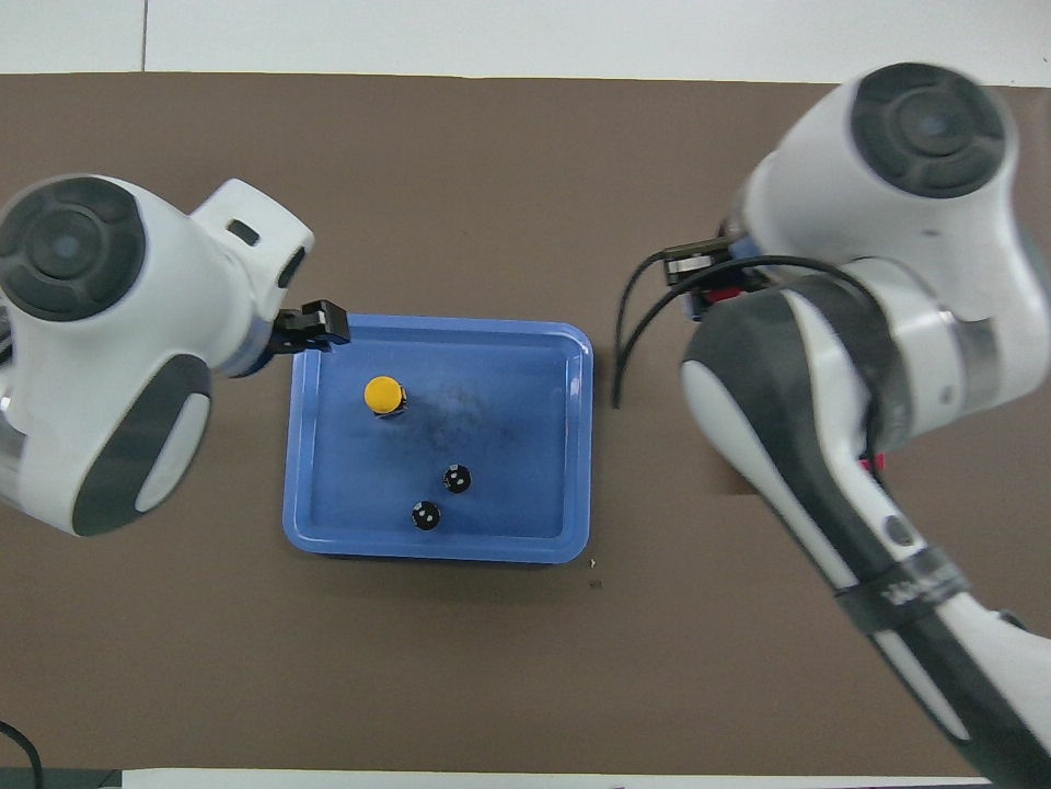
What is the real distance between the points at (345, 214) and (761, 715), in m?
0.730
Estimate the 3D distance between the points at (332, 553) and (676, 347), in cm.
45.3
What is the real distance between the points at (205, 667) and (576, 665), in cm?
40.6
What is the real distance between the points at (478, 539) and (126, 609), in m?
0.395
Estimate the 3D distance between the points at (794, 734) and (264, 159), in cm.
88.2
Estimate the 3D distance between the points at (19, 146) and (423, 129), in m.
0.479
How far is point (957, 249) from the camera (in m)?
0.359
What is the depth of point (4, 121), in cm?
88.9
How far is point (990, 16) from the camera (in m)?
0.913
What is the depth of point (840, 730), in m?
0.815
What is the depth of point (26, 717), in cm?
81.3
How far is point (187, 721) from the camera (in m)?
0.816
